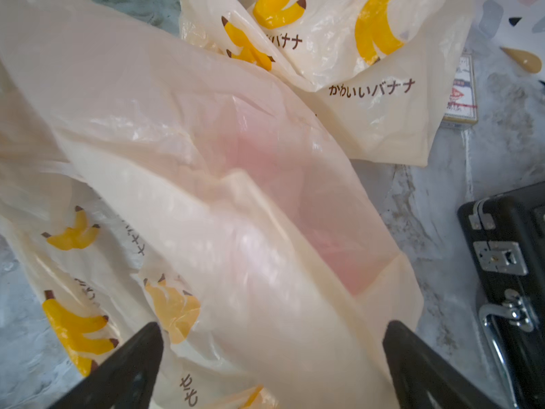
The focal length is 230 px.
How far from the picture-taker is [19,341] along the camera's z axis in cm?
21.6

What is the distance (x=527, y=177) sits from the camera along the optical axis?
0.274 metres

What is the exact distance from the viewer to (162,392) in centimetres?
18.7

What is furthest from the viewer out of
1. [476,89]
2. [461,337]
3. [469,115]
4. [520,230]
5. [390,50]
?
[476,89]

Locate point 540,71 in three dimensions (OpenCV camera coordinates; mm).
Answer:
(374, -174, 314)

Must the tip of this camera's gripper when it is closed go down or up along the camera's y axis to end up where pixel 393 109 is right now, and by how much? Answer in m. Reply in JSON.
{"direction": "up", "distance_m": 0.130}

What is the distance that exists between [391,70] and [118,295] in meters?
0.295

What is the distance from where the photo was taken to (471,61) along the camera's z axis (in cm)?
27.8

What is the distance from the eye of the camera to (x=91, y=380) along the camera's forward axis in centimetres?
6.5

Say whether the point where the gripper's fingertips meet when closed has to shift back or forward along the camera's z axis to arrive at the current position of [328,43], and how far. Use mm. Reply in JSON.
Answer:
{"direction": "forward", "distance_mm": 69}

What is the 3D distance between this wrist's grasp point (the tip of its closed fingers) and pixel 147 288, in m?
0.153

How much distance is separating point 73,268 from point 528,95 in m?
0.546

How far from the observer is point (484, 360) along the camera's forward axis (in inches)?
9.29

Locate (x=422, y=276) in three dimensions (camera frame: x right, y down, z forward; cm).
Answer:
(16.3, 7.3, 24.8)

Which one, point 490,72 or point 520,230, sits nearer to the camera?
point 520,230

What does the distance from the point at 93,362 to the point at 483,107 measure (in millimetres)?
482

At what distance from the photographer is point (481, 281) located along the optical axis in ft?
0.803

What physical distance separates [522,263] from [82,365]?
0.372 metres

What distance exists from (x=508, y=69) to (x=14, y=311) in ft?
2.046

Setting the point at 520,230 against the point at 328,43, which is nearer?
the point at 328,43

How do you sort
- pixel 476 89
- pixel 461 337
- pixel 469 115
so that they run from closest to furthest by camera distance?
pixel 461 337
pixel 469 115
pixel 476 89

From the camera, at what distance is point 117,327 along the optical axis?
198mm

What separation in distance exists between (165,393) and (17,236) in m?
0.167

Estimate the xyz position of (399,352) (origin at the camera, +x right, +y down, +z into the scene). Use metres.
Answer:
(0.047, 0.051, 0.085)

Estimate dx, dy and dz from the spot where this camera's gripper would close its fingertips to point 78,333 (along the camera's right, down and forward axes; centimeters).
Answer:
(-15.4, 4.4, 8.6)

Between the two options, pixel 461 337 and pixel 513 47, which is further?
pixel 513 47

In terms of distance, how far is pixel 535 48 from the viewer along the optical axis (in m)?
0.305
